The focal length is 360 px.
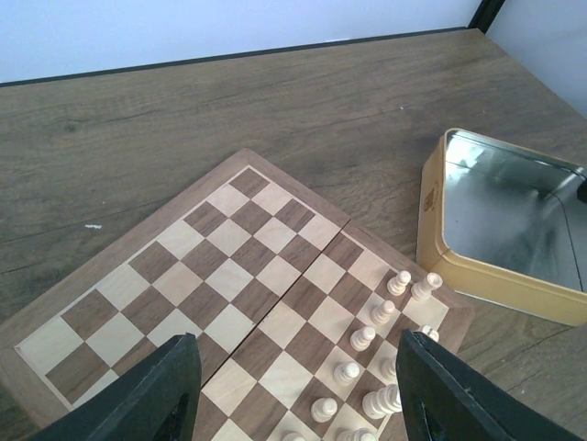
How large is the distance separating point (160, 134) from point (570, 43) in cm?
69.5

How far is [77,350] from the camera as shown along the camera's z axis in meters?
0.26

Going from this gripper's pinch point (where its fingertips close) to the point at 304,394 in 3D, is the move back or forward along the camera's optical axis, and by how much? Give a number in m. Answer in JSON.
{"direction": "forward", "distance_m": 0.172}

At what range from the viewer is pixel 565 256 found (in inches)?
16.08

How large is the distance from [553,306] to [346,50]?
1.534 ft

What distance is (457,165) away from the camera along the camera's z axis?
46.8 centimetres

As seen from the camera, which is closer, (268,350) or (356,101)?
(268,350)

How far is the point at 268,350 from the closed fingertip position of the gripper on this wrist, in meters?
0.20

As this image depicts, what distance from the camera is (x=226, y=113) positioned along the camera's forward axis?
46.1cm

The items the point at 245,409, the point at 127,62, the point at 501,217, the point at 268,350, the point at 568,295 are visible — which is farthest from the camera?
the point at 127,62

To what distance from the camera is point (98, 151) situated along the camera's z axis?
397mm

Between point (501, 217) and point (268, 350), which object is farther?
point (501, 217)

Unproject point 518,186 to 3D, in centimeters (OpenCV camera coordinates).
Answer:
(28.8, -4.8, 46.2)

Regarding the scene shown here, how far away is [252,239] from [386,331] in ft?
0.47

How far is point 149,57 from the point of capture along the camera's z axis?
516 millimetres

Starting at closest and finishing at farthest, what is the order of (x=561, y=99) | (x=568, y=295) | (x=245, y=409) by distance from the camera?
(x=245, y=409) < (x=568, y=295) < (x=561, y=99)

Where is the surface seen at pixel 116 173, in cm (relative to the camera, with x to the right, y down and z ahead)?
(-19.4, -5.4, 38.5)

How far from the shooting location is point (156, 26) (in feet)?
1.59

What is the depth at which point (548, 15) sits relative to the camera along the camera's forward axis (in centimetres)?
63.5

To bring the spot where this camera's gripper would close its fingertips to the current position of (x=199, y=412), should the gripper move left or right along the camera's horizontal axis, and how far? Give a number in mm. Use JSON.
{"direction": "left", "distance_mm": 69}

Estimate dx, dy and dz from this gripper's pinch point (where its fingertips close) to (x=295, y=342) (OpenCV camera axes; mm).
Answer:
(-2, 60, 192)

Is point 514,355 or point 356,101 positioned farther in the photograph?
point 356,101

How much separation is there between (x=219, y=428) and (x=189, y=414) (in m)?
0.19

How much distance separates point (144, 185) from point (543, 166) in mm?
472

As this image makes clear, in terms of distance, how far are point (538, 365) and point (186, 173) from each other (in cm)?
40.1

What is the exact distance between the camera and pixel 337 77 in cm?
54.1

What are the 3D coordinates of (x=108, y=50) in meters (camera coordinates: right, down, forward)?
(-0.256, -0.235, 0.483)
